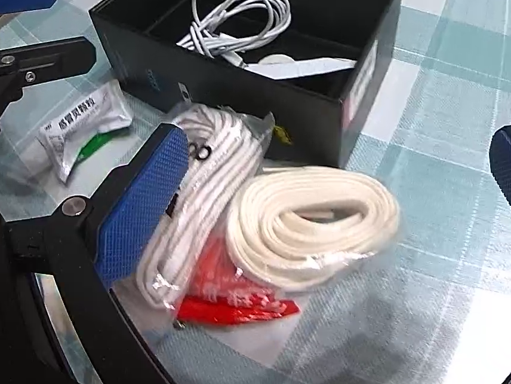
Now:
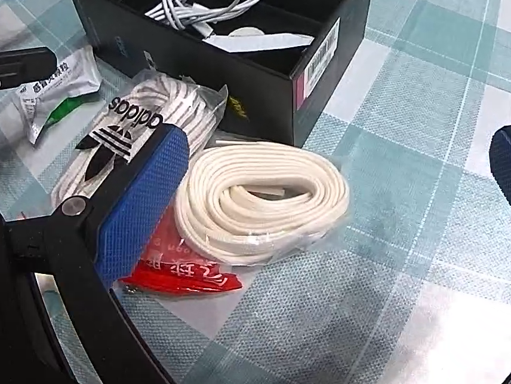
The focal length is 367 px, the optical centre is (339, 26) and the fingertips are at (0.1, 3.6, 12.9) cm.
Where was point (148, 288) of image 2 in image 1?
[203, 321]
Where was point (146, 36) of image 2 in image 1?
[179, 67]
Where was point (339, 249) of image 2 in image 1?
[392, 266]
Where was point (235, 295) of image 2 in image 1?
[292, 321]
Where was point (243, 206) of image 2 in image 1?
[297, 231]
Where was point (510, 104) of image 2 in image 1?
out of view
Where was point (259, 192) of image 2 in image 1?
[311, 216]
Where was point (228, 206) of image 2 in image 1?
[282, 233]
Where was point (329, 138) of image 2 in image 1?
[371, 158]
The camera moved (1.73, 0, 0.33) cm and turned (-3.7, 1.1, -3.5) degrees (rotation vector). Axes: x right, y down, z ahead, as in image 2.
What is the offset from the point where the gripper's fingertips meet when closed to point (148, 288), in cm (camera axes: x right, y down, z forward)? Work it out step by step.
Match in image 1: (203, 321)
Lens distortion: too large to triangulate
Depth ≈ 12.4 cm
Right of the camera ≈ -9.1 cm
Down from the camera ≈ 12.5 cm
Offset = (right, down, depth) - fingertips = (-9.1, 12.5, 12.4) - (0.1, 3.6, 12.9) = (-9.2, 8.9, -0.5) cm
Would closing now pinch that exact spot? no
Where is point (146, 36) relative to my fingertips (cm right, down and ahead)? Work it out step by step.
Match in image 1: (179, 67)
Lens distortion: too large to triangulate
Depth ≈ 19.0 cm
Right of the camera ≈ -11.1 cm
Down from the camera ≈ 0.6 cm
Offset = (right, down, depth) - fingertips = (-11.1, 0.6, 19.0) - (0.1, 3.6, 12.9) = (-11.2, -3.0, 6.1) cm
Would closing now pinch that exact spot? no
